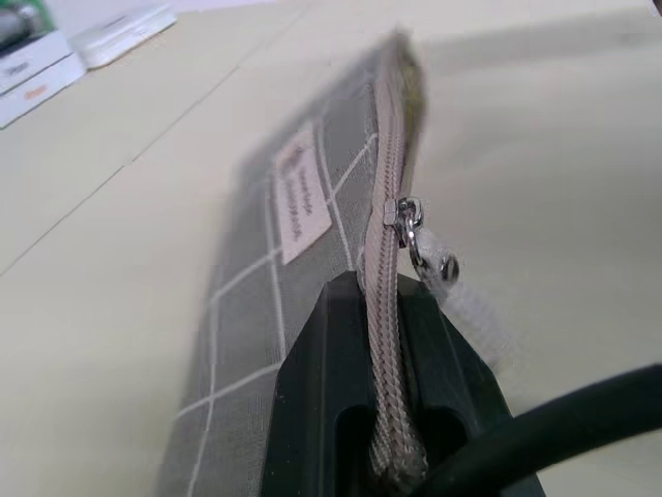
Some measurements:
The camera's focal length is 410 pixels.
1. Tell me the distance from the viewpoint to point (x=103, y=191). I need it in cm. No need to be exact.
Its depth is about 30 centimeters.
2. Let me know the depth of point (x=392, y=410). I need it in cm. No need to be exact.
6 centimeters, roughly.
3. How far does the camera sit from point (x=32, y=117)? I need it in cm. No need to be exact.
Around 45 centimeters.
4. Length of the straight line joining point (x=392, y=410) and point (x=80, y=48)? I need it in cm. No need to be exact.
About 65 centimeters apart.
5. how far point (x=103, y=191) from point (x=207, y=370)
I need it in cm. No need to be exact.
My estimate is 22 centimeters.
